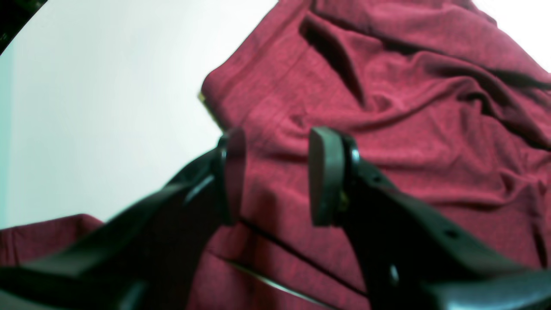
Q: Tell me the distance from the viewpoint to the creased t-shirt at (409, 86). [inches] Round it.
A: Roughly 8 inches.
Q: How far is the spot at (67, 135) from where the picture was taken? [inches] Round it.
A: Roughly 6 inches.
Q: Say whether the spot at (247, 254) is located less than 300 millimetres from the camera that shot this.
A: Yep.
